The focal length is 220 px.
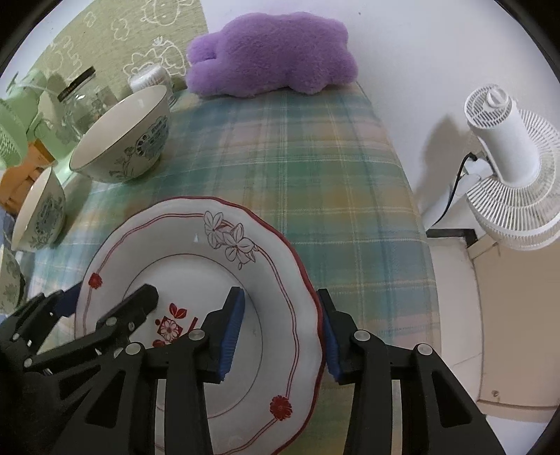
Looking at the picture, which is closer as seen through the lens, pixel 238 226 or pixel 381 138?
pixel 238 226

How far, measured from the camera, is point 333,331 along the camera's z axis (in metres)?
0.081

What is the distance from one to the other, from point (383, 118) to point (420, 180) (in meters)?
0.256

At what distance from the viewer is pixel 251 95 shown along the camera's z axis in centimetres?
22.7

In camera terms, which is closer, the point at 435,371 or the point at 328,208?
the point at 435,371

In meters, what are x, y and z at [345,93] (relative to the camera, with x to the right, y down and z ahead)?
(0.085, -0.187, 0.220)

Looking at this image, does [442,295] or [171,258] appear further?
[442,295]

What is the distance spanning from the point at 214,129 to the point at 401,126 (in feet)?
1.240

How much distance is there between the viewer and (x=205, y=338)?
2.84 inches

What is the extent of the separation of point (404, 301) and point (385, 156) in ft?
0.413

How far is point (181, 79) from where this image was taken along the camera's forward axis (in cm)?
26.9

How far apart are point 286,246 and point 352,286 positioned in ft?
0.168

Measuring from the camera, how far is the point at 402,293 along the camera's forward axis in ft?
0.396

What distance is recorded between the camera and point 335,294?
127 millimetres

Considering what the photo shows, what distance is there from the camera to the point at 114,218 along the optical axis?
6.83 inches

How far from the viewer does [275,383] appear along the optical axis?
9.2 centimetres

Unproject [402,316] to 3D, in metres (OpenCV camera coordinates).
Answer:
(0.079, 0.049, 0.115)
